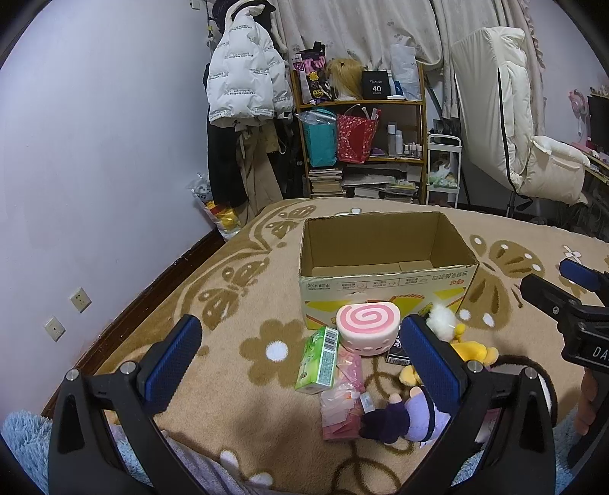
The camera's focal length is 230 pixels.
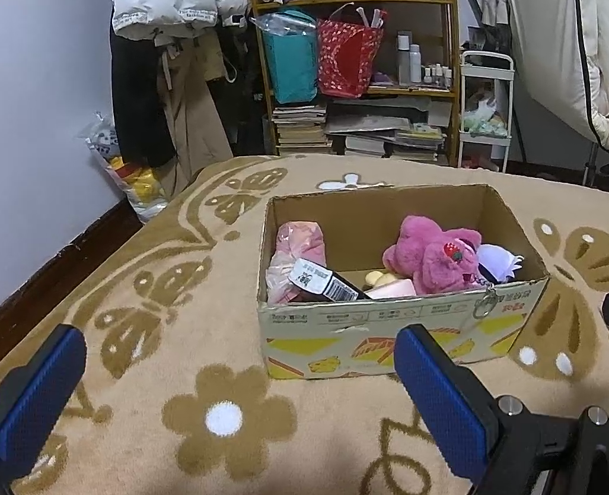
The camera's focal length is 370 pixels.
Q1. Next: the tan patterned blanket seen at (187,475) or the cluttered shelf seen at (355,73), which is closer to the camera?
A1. The tan patterned blanket.

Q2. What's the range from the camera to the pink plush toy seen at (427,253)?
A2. Approx. 30.1 centimetres.

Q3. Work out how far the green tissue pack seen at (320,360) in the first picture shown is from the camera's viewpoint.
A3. Approx. 23.9 centimetres.

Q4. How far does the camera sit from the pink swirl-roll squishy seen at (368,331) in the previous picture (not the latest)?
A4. Approx. 25.4 centimetres.

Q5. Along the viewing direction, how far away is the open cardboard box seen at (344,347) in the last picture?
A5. Approx. 29.1 centimetres.

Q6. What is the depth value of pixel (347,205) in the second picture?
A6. Approx. 37.1 centimetres.

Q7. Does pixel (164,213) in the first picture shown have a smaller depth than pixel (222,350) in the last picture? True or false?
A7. False.

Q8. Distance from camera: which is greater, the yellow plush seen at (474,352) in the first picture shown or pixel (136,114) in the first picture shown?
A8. Pixel (136,114) in the first picture shown.

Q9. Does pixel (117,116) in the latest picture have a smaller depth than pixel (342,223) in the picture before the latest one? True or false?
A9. False.

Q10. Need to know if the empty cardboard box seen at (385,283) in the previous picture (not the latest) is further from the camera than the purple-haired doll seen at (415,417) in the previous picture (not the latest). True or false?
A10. True.

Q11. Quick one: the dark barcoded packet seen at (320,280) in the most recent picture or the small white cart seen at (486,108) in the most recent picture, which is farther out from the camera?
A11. The small white cart.

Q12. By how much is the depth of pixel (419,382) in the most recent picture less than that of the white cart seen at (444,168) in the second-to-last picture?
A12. 97.6 centimetres.

